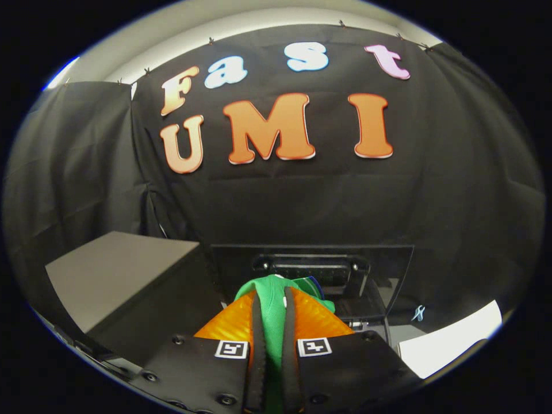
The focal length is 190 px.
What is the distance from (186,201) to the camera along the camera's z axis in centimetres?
91.6

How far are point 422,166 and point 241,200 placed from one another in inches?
33.77

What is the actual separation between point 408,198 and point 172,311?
36.37 inches

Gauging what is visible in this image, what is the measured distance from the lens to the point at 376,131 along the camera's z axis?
61.3cm

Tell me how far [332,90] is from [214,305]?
94.2 cm

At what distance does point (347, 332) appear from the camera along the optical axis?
2.71 inches

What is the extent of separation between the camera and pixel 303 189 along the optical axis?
76.0 centimetres

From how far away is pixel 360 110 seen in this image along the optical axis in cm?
59.9

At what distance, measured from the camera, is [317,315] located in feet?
0.298

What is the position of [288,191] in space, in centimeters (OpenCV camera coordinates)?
(5.2, -7.6, 77.5)

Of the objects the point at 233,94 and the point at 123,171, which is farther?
the point at 123,171

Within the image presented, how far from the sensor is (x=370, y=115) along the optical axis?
0.596 meters

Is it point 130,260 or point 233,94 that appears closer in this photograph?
point 130,260

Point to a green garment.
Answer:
(271, 313)

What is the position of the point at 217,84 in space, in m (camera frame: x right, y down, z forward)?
(-0.278, -0.683, 0.664)

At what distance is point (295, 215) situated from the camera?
0.803 meters

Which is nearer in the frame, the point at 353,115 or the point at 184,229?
the point at 353,115

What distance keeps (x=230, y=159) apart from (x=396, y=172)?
0.724m
